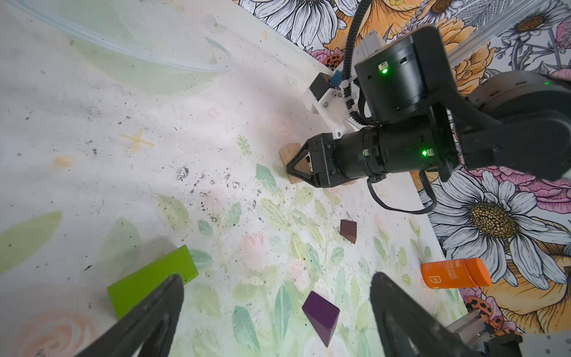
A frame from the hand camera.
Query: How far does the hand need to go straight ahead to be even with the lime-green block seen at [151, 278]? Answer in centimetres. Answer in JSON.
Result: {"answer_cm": 5.2}
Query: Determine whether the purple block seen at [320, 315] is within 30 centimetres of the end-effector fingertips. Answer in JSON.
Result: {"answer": true}
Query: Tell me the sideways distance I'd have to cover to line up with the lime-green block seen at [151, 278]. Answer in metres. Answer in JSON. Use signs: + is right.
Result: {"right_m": -0.104}
